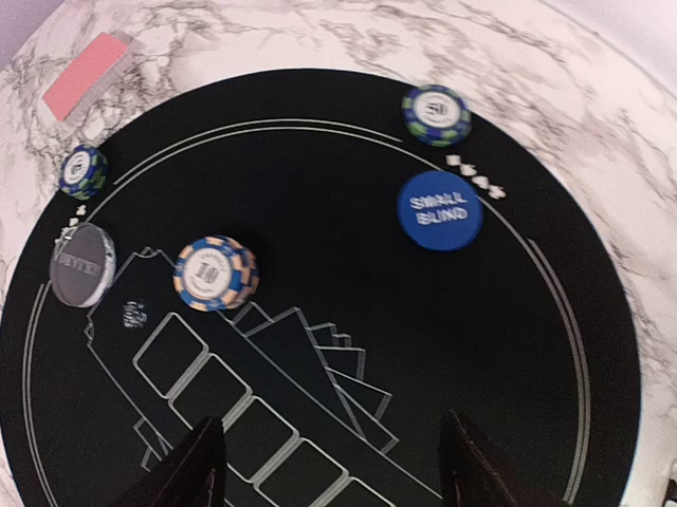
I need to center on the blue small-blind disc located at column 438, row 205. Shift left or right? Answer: right
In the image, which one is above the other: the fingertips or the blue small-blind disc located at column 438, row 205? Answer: the blue small-blind disc located at column 438, row 205
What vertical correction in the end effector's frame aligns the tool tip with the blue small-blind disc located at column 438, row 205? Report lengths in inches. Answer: up 0.9
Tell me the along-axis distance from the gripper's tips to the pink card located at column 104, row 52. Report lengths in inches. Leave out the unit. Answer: 9.7
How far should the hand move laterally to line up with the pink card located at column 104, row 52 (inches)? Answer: left 8.1
